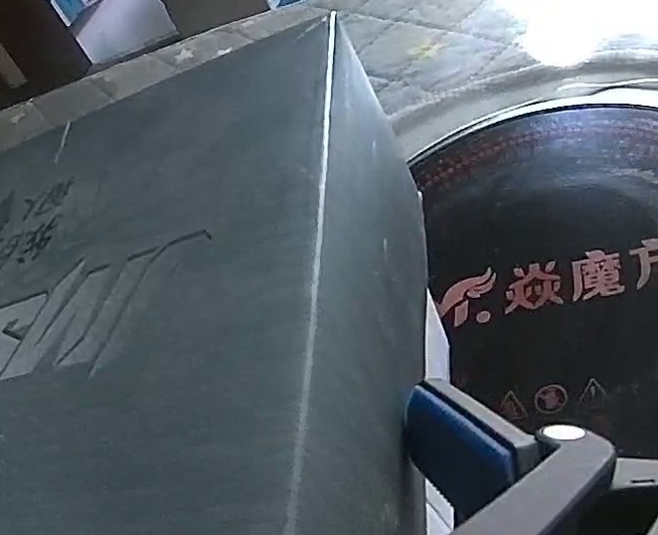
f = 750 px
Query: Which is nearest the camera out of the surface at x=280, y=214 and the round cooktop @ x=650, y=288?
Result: surface at x=280, y=214
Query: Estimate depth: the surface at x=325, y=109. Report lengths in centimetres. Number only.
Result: 15.5
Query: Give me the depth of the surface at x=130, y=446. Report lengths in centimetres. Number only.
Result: 11.2
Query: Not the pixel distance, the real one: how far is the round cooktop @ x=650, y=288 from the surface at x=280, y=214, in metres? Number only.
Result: 0.188
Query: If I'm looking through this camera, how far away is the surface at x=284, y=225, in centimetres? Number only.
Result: 13.4
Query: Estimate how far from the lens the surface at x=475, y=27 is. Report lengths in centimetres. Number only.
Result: 44.5
